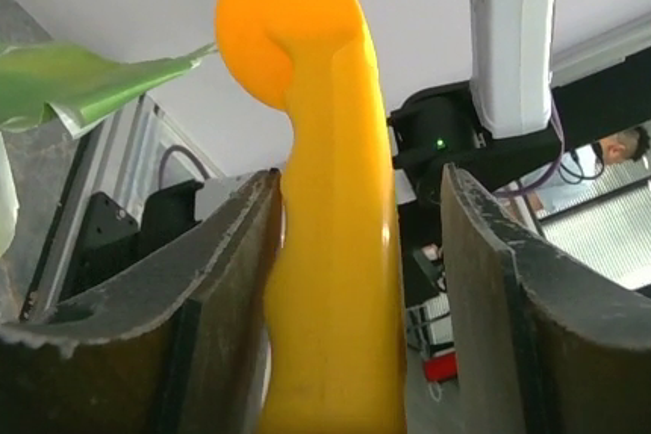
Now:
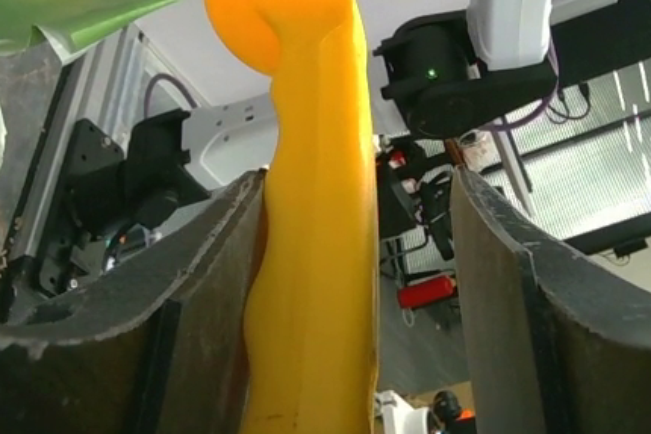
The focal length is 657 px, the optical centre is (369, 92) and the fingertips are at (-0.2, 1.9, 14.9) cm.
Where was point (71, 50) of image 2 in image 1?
[82, 124]
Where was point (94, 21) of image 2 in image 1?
[104, 96]
